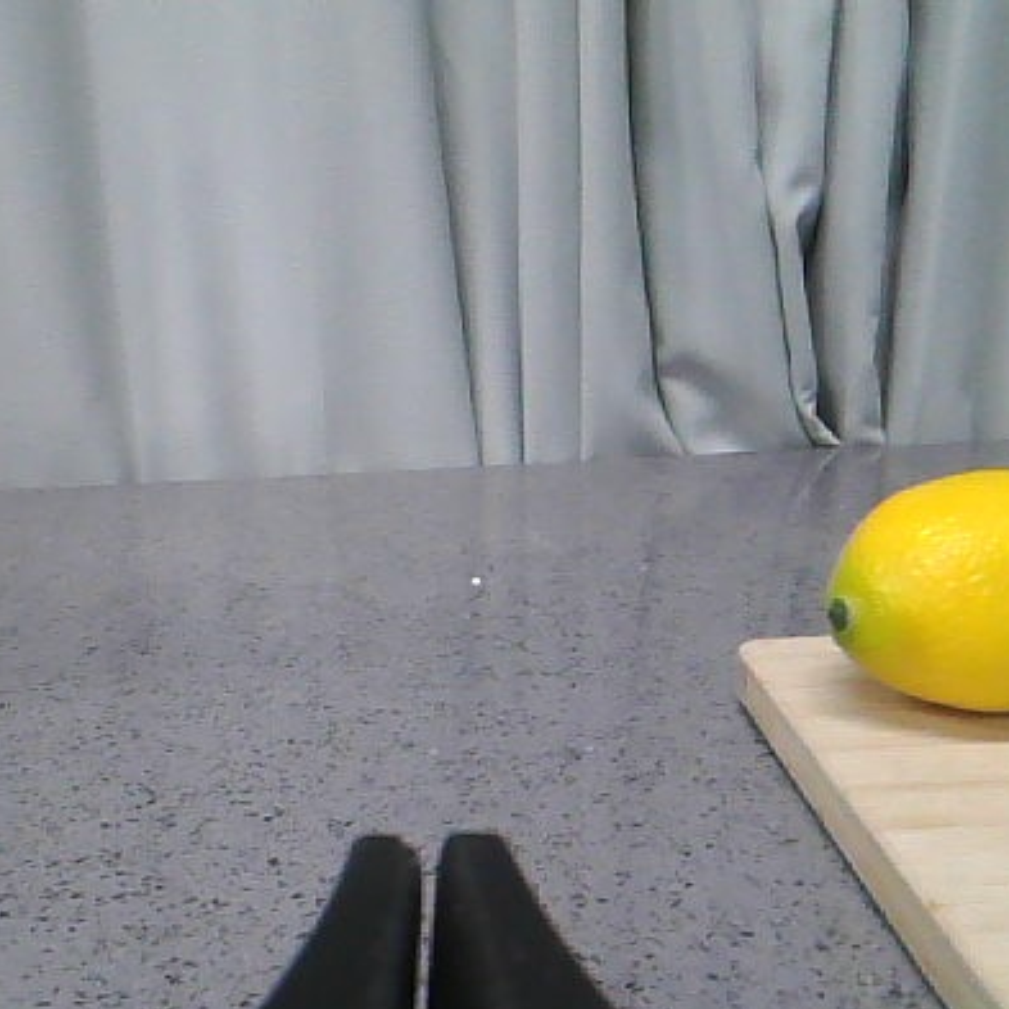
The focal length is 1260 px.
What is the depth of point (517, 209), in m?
0.679
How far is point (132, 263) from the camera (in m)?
0.684
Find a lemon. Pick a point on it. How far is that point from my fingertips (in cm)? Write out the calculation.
Where the fingertips would meet: at (425, 924), depth ≈ 11.6 cm
Lemon: at (989, 591), depth ≈ 31.4 cm
Ahead = object depth - fingertip depth = 31.4 - 11.6 = 19.8 cm
Right of the fingertips ≈ 13.8 cm
Down from the fingertips ≈ -2.6 cm
Distance = √(ahead² + right² + down²) = √(19.8² + 13.8² + (-2.6)²) = 24.3 cm
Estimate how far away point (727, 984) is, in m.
0.270
